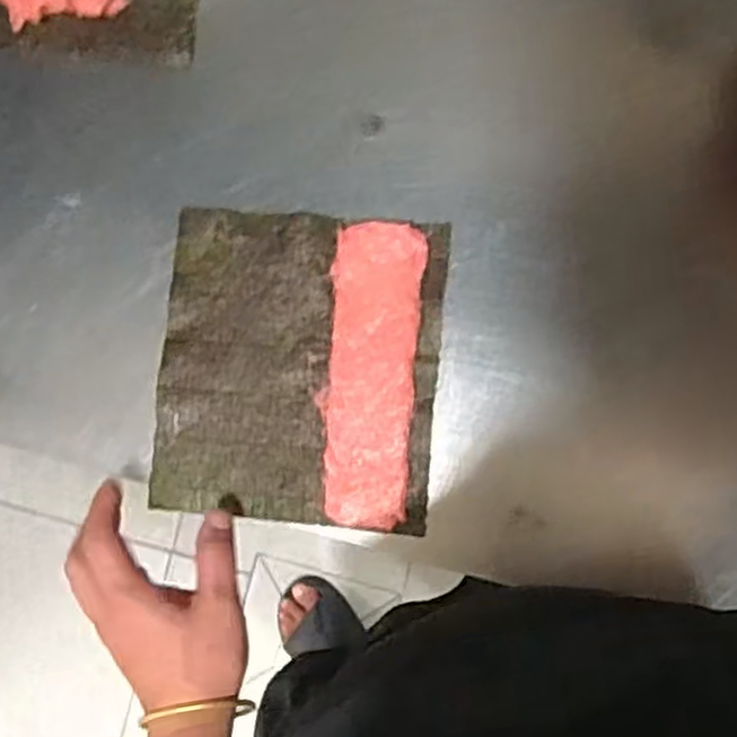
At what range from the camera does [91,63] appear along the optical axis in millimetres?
591

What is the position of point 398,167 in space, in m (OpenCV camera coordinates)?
(0.021, -0.130, 0.558)

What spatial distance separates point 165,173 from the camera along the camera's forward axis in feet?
1.887

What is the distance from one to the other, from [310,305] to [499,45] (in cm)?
20.8

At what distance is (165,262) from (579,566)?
1.122ft

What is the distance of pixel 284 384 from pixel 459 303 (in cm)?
12.7

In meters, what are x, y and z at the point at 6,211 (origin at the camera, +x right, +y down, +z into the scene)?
(-0.252, -0.106, 0.590)

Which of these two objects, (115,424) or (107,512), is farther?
(115,424)

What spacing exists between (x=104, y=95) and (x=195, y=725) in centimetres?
42.0

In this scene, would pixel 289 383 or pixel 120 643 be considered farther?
pixel 289 383

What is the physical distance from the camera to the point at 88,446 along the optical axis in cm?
55.7

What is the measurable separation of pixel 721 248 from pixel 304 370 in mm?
285

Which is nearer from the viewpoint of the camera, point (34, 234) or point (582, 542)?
point (582, 542)

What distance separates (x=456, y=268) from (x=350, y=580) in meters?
0.896

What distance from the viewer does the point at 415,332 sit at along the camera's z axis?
52.8cm

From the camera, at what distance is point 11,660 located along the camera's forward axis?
4.571ft

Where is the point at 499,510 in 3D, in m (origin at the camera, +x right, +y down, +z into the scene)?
(0.085, 0.094, 0.523)

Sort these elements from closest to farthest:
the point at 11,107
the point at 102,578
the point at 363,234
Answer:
the point at 102,578 < the point at 363,234 < the point at 11,107

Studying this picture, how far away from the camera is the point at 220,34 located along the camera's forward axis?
0.588 metres

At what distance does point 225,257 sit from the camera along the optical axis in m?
0.563

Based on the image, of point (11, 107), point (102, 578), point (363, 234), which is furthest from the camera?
point (11, 107)

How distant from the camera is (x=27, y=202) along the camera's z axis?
0.588 metres

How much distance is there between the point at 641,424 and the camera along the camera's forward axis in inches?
20.76
